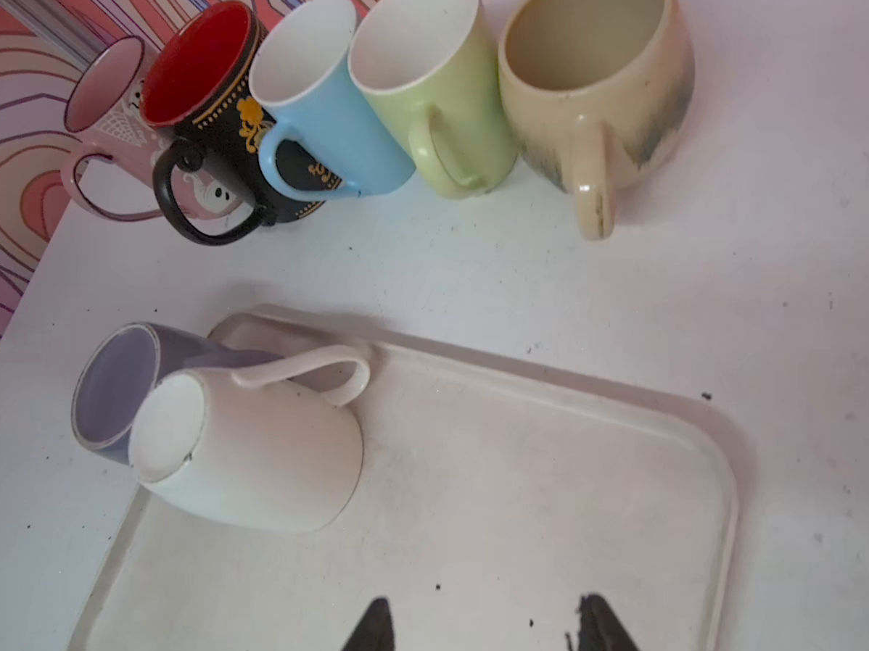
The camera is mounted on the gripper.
<question>Does moving the white mug at pixel (246, 448) a short way to the right in the image take it farther from the yellow mug at pixel (580, 34)?</question>
<answer>no</answer>
<question>Hand placement for shoving the green mug at pixel (392, 59) away from the gripper: right or left side of it, from the camera's view?</question>
<answer>right</answer>
<question>If I drag the green mug at pixel (392, 59) straight toward the white mug at pixel (246, 448), which way does it move in the image, right or left?</question>
<answer>left</answer>
